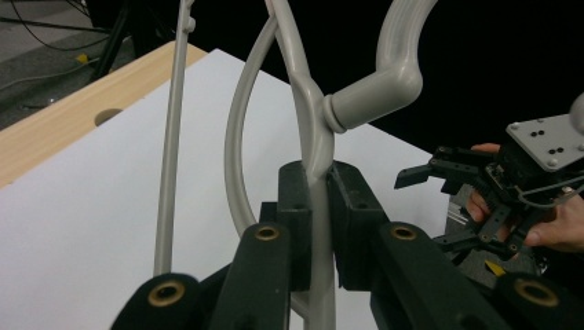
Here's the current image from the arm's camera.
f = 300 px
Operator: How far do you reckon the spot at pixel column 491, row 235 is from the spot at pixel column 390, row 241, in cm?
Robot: ~26.2 cm.
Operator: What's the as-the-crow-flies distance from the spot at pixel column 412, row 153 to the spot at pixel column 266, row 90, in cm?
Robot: ~28.7 cm.
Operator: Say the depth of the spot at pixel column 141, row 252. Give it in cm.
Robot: ~32.7 cm.
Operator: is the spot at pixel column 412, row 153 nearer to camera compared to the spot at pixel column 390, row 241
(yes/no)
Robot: No.
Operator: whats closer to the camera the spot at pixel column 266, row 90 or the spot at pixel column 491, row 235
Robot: The spot at pixel column 491, row 235.
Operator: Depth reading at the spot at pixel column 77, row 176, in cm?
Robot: ~36.2 cm.
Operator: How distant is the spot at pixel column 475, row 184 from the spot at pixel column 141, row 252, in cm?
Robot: ~36.5 cm.
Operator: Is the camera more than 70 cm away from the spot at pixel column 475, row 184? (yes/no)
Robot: No.
